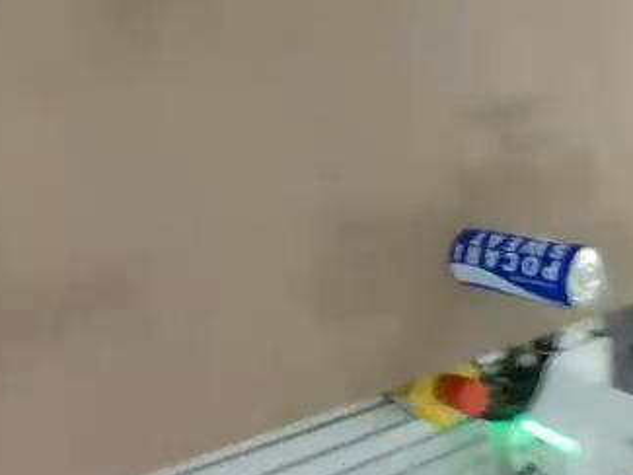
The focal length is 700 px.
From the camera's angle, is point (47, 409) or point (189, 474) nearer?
point (47, 409)

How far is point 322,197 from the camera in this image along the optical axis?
0.537 meters

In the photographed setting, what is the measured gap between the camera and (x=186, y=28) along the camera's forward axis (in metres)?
0.463

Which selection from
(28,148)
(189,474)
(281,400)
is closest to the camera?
(28,148)

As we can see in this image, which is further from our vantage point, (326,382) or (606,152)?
(606,152)

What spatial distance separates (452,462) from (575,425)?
172 mm

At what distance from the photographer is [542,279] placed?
0.546m

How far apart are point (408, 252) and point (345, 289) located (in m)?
0.068

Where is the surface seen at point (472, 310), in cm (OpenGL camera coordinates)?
(14.4, -6.6, -63.7)

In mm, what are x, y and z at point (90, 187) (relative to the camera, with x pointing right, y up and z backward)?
(-146, 35, -441)

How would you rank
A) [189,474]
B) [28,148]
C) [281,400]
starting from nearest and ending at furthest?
[28,148] → [281,400] → [189,474]

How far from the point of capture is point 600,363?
982 mm

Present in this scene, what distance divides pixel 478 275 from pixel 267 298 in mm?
194

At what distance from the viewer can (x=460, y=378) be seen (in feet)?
2.350

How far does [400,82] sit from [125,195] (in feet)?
0.797

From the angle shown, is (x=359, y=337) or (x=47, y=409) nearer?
(x=47, y=409)

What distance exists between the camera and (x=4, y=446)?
422mm

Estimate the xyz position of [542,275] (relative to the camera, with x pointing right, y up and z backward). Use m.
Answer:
(0.182, -0.028, -0.546)

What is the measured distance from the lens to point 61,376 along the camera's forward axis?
441mm

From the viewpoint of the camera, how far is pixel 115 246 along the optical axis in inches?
17.86

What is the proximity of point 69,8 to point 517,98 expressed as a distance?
413mm

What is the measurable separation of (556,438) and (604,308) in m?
0.206

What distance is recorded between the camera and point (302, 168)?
1.722 feet
